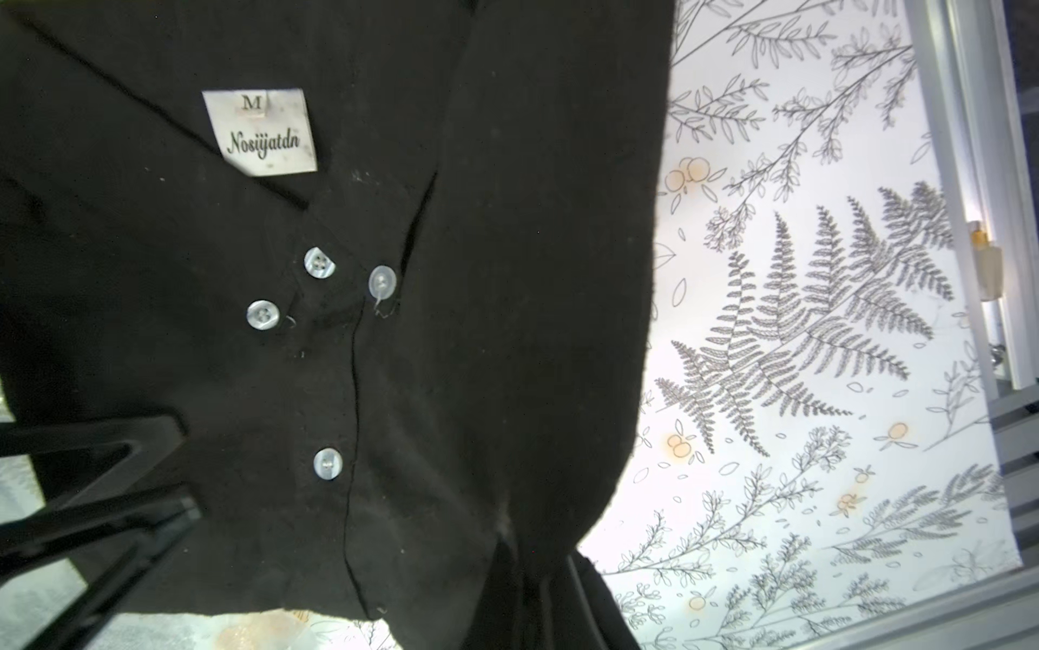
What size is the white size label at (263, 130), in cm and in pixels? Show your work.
Actual size ≈ 3.5 cm
Endpoints: (215, 135), (310, 127)
Size in the image = √((310 − 215)² + (135 − 127)²) = 95 px
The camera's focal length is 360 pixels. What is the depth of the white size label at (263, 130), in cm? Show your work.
Distance from the camera = focal length × actual size / size in the image = 360 × 3.5 / 95 = 13.3 cm
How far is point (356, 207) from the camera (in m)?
0.13
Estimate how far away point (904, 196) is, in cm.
15.8
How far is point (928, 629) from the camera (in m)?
0.21
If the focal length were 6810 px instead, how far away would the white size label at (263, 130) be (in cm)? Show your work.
Distance from the camera = focal length × actual size / size in the image = 6810 × 3.5 / 95 = 250.9 cm
